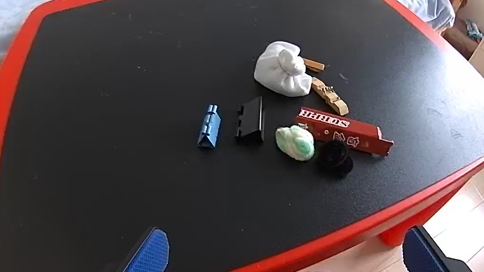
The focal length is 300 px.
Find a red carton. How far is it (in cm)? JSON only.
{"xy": [345, 131], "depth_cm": 26.3}
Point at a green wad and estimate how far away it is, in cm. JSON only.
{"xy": [294, 143], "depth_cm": 24.2}
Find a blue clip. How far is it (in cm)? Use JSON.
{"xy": [209, 126], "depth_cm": 23.5}
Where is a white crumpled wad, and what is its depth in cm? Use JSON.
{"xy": [282, 69], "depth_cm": 27.3}
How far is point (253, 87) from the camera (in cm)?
29.6
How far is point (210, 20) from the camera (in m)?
0.361
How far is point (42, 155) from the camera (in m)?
0.200
